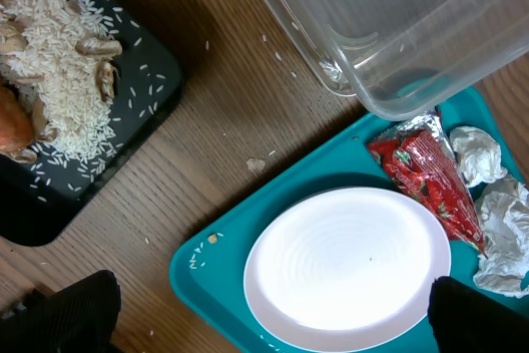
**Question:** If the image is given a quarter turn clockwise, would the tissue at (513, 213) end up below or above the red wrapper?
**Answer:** below

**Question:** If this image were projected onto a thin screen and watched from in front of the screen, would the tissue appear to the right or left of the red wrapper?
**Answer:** right

